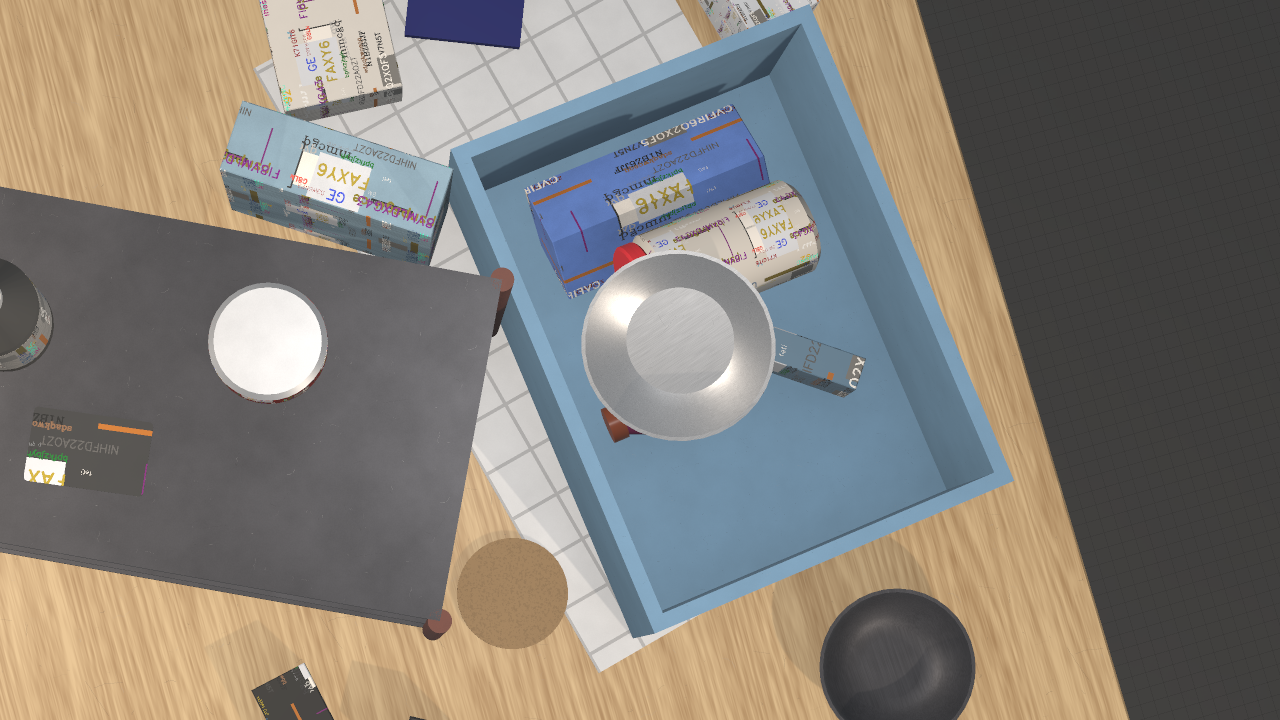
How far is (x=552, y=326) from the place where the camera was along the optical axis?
2762 millimetres

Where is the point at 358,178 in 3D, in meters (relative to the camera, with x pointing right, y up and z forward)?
(-0.215, 0.138, 2.549)

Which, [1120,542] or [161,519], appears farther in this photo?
[1120,542]

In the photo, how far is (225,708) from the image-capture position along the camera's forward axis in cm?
271.5

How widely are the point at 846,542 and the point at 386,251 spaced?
0.459m

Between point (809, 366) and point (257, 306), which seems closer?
point (257, 306)

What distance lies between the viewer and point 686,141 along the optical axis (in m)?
2.718

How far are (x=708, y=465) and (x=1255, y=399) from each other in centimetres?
100.6

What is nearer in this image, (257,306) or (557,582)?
(257,306)

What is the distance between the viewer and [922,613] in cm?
274.8

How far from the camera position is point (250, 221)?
2756mm

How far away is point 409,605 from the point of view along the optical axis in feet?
7.917

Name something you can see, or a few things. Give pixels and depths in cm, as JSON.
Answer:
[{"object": "can", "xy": [268, 343], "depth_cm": 238.9}]

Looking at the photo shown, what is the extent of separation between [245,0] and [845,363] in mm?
582

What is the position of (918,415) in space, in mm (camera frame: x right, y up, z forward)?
(230, -46, 2763)

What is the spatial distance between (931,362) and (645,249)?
9.54 inches

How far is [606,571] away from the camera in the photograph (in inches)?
107.51

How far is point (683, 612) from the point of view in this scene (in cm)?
253.0
